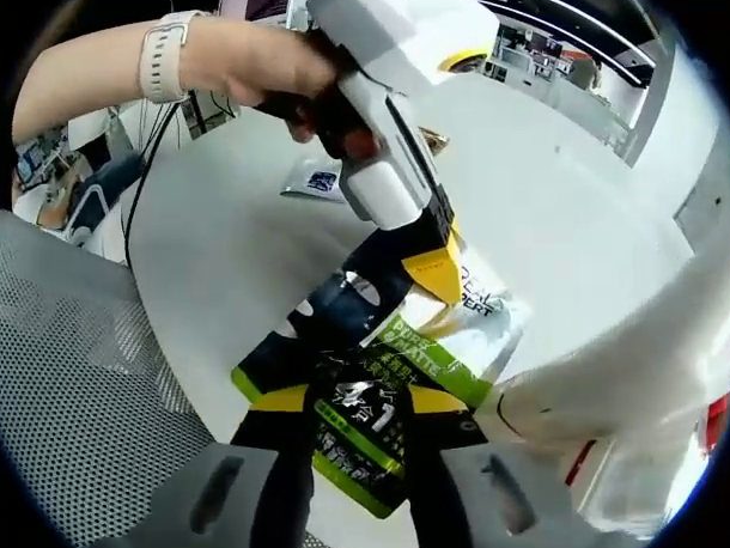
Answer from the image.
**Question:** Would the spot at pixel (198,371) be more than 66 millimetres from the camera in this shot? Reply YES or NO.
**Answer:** YES

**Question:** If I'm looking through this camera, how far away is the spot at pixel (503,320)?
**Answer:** approx. 144 millimetres

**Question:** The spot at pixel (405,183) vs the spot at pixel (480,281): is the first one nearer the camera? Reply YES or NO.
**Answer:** YES

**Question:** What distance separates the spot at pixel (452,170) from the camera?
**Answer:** approx. 233 millimetres

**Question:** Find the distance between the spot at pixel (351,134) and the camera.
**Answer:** approx. 87 millimetres

